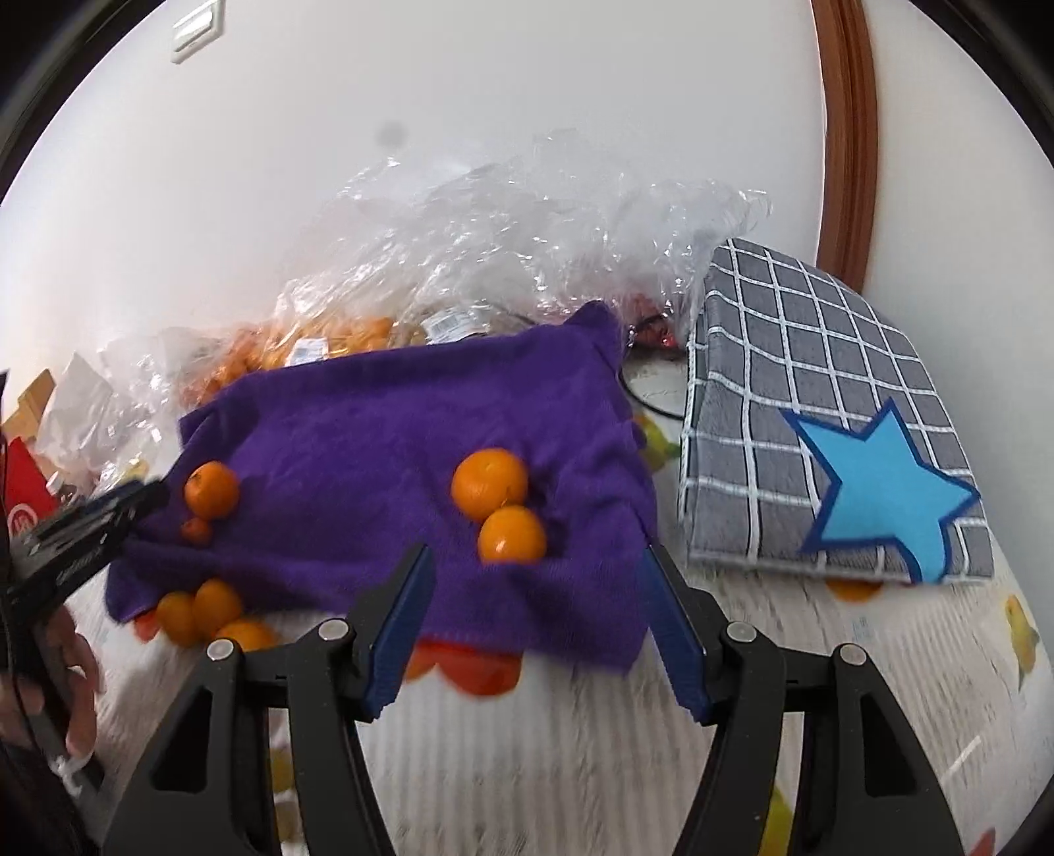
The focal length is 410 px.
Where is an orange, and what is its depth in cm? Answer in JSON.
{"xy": [488, 479], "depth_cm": 20.5}
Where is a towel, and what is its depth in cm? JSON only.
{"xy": [346, 453], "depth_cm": 27.1}
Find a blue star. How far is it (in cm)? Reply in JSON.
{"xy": [865, 509], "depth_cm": 17.1}
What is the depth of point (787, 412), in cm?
23.5
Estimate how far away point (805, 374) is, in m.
0.250
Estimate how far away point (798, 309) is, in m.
0.278
